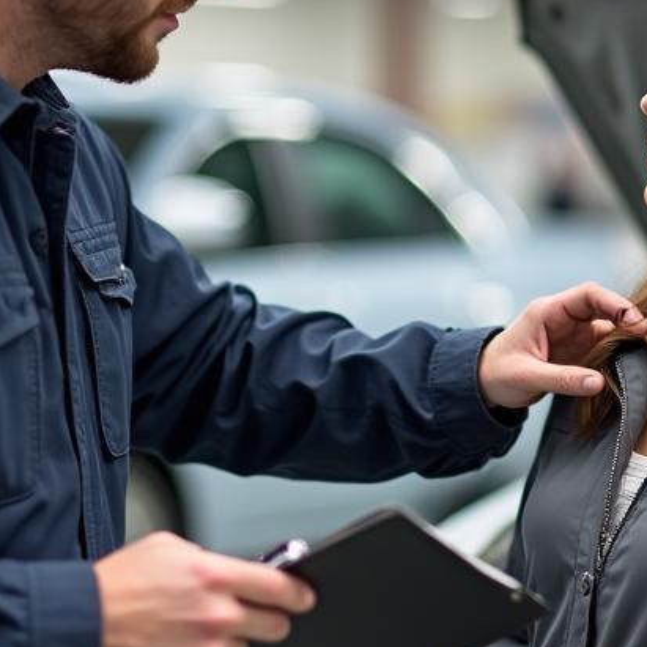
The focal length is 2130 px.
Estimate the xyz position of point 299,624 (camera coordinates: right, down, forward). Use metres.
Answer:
(-0.02, 0.23, 1.60)

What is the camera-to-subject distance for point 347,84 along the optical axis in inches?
1088

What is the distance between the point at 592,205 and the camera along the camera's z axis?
21291 millimetres

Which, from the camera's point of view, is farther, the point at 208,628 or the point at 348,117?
the point at 348,117

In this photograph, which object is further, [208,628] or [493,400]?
[493,400]

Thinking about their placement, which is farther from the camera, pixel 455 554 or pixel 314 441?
pixel 314 441

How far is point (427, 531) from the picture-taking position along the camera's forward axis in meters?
1.56

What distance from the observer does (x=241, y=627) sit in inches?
60.5

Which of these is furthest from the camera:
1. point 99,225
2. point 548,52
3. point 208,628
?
point 548,52

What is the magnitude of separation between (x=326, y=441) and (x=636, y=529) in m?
0.41

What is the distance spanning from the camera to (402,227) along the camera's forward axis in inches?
277

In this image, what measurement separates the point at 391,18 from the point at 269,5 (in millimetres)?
3744

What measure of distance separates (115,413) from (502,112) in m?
25.6

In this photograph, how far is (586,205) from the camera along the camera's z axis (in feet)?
67.2

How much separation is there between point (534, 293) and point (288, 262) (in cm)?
106

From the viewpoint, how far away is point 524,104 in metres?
27.0

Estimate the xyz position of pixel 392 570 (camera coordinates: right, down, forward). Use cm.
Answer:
(5, 19, 160)

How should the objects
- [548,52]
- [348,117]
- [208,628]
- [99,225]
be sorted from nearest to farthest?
[208,628], [99,225], [548,52], [348,117]

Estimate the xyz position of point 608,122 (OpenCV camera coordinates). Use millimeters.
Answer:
(395, -279, 2946)

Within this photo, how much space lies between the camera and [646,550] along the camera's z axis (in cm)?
185

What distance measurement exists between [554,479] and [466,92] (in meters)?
26.4

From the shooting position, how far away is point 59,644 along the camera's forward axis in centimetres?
152

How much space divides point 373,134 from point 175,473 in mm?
1687
